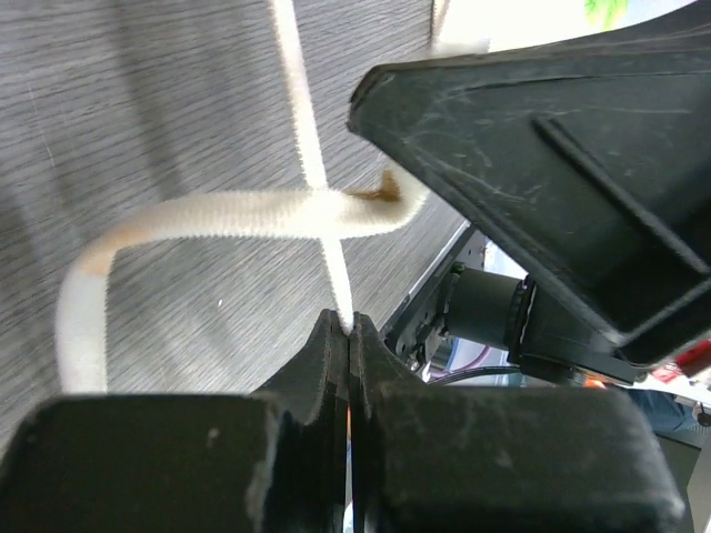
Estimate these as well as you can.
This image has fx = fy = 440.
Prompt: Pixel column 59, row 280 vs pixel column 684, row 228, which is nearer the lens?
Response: Pixel column 684, row 228, I think.

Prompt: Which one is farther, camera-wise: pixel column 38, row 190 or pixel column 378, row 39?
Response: It's pixel column 378, row 39.

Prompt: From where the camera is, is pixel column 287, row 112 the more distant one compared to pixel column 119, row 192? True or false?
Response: True

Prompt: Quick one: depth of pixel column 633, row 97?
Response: Looks like 8.2 centimeters.

